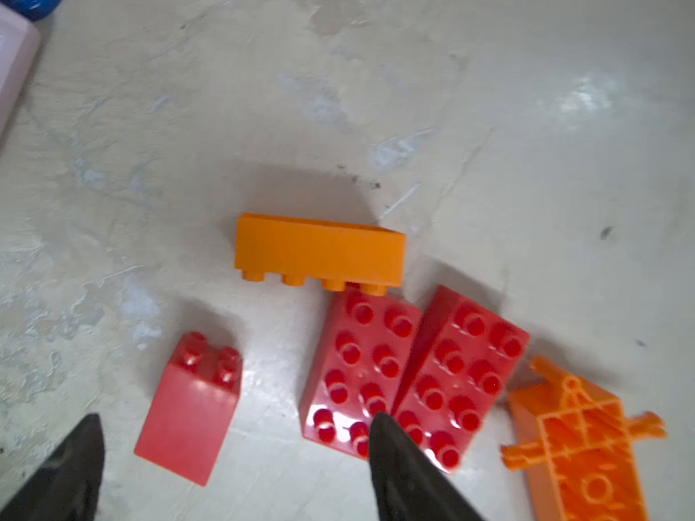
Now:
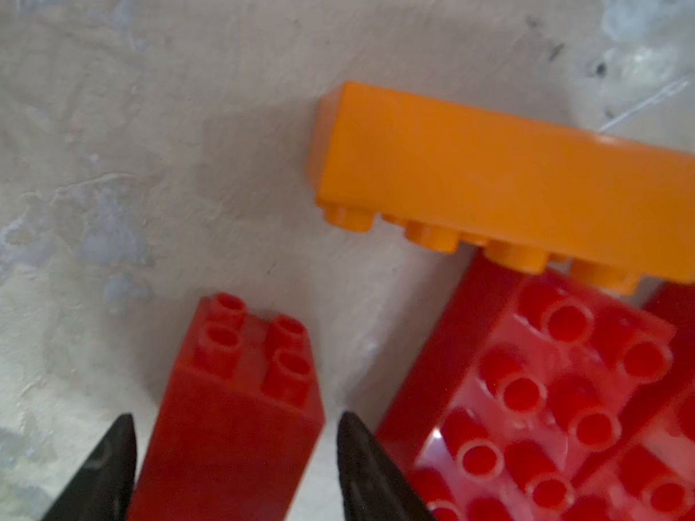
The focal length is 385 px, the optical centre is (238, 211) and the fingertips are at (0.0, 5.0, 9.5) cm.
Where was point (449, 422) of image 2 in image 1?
[325, 378]
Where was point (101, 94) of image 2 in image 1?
[125, 223]
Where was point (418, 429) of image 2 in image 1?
[313, 386]
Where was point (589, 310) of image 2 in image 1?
[371, 306]
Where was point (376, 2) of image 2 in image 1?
[263, 164]
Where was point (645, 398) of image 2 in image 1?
[421, 349]
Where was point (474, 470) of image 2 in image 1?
[337, 401]
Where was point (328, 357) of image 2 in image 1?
[265, 356]
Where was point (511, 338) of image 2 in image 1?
[346, 326]
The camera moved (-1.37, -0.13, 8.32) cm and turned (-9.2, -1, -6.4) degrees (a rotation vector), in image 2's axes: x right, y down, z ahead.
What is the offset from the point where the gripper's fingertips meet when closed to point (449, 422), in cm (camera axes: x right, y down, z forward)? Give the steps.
Same point in image 1: (325, 378)
Lens distortion: small
Corrected for the turn = (325, 378) rotated by (9.2, 1, 6.4) degrees = (312, 318)
Disparity in x = 312 − 449 = -137 px
Pixels from centre = 312 − 238 = 74 px
Depth = (focal length × move right − pixels from centre × move ahead) / disparity = (385 × (-1.37) − 74 × 8.32) / (-137) = (-527.45 − 615.68) / (-137) = -1143.13 / (-137) = 8.3 cm
Right of the camera ≈ 4.6 cm
Down from the camera ≈ 4.3 cm
From the fingertips = (right, down, depth) − fingertips = (4.6, 4.3, 8.3) − (0.0, 5.0, 9.5) = (4.6, -0.7, -1.2) cm
Is that point where the fingertips would close? maybe
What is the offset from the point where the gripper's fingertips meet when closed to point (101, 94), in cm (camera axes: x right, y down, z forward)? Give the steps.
Same point in image 1: (125, 223)
Lens distortion: small, but non-square pixels can throw off triangulation
Depth ≈ 9.8 cm
Right of the camera ≈ -3.5 cm
Down from the camera ≈ -2.8 cm
From the fingertips = (right, down, depth) − fingertips = (-3.5, -2.8, 9.8) − (0.0, 5.0, 9.5) = (-3.5, -7.8, 0.3) cm
Is that point where the fingertips would close? no
